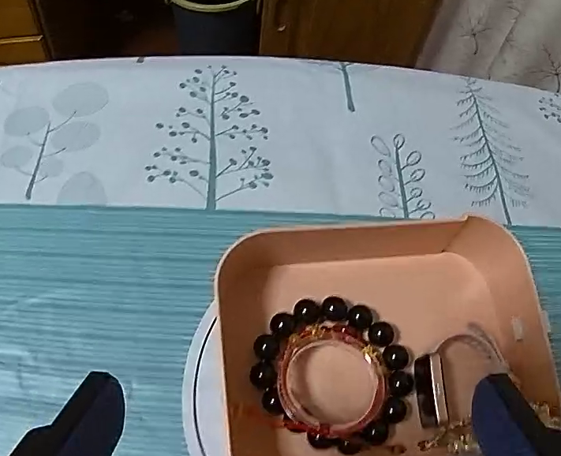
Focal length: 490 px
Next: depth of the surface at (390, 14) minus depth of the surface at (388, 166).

The difference in camera distance, the surface at (390, 14) minus the surface at (388, 166), is 57.9 centimetres.

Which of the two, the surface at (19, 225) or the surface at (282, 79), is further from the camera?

Given the surface at (19, 225) and the surface at (282, 79), the farther one from the lens is the surface at (282, 79).

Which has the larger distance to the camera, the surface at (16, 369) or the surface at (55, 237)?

Of the surface at (16, 369) and the surface at (55, 237), the more remote from the camera is the surface at (55, 237).

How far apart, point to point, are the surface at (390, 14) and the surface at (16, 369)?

Measured in 3D, the distance from the surface at (390, 14) to the surface at (16, 369) is 92.5 centimetres.

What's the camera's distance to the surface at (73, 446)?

In this image, the depth of the surface at (73, 446) is roughly 8.4 centimetres.

